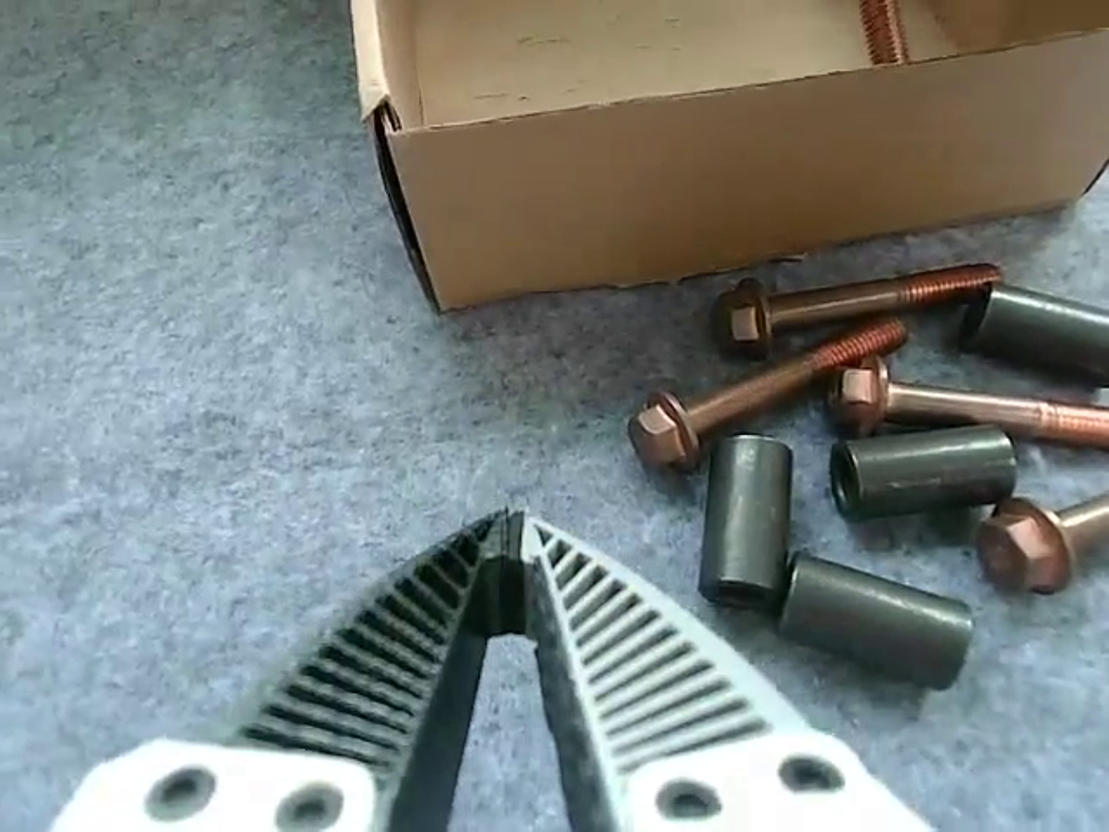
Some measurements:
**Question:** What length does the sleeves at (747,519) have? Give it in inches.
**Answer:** 1.4 inches

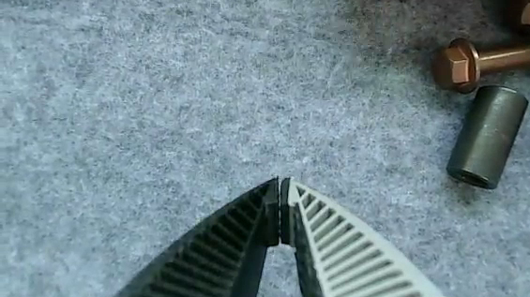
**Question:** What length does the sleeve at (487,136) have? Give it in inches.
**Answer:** 1.3 inches

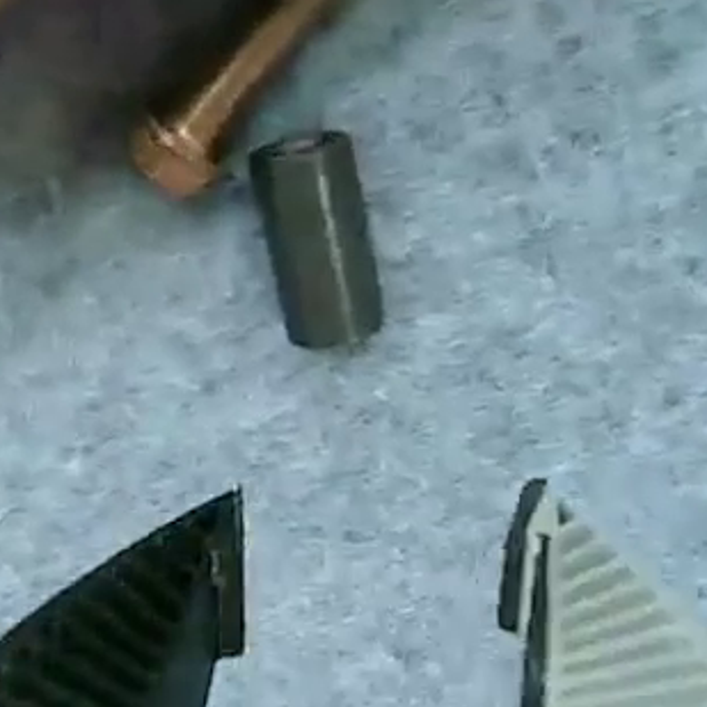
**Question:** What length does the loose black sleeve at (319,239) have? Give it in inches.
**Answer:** 1.4 inches

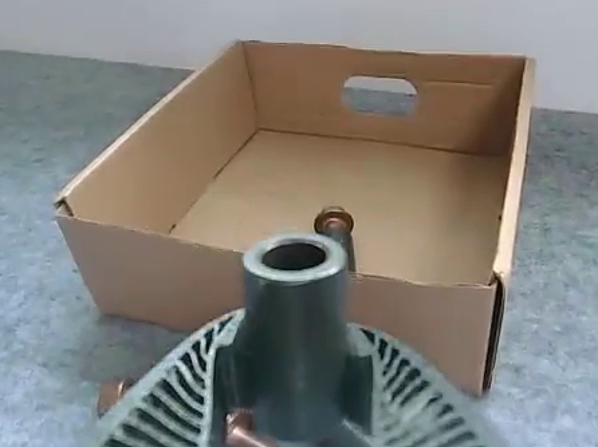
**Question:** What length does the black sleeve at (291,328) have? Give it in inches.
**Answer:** 1.5 inches

